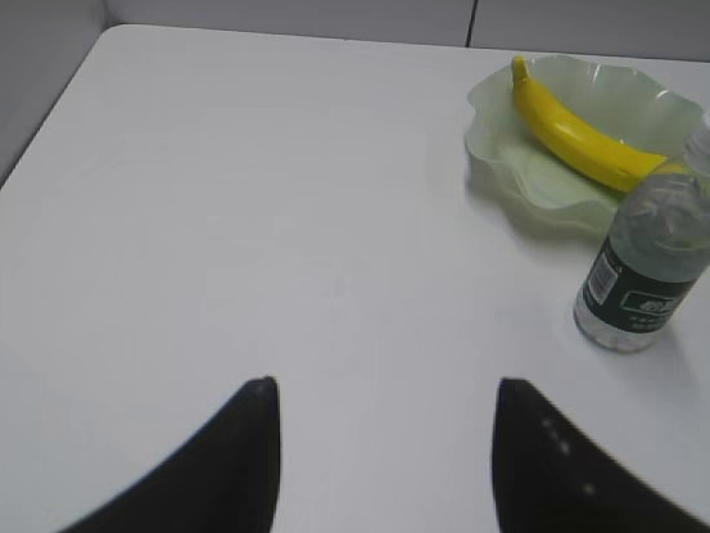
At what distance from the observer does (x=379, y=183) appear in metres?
0.53

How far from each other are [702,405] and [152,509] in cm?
41.1

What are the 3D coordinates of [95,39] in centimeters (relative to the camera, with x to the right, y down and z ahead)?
(-26.9, -23.6, 66.3)

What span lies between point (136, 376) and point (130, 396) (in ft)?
0.04

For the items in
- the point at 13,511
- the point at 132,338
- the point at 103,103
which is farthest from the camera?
the point at 103,103

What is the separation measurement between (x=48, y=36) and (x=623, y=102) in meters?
0.52

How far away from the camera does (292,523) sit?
1.119ft

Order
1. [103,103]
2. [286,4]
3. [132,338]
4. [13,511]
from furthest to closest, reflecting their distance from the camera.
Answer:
[286,4]
[103,103]
[132,338]
[13,511]

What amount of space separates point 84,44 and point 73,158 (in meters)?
0.17

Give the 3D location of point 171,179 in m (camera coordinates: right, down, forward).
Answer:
(-0.151, -0.072, 0.523)

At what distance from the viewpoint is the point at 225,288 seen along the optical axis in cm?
44.7

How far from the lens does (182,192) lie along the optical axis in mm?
512

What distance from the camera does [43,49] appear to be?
1.856 ft

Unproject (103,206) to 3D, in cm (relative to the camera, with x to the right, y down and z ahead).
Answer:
(-19.5, -4.7, 49.7)

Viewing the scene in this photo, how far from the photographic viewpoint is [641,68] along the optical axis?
2.231 ft

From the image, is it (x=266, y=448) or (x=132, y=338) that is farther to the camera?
(x=132, y=338)

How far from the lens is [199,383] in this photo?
395mm

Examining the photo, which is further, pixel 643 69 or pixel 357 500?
pixel 643 69

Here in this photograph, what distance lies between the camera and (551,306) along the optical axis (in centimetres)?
44.9

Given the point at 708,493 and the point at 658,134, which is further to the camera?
the point at 658,134

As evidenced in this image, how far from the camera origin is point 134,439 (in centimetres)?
36.9

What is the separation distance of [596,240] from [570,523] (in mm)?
453

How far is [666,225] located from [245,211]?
0.990 ft
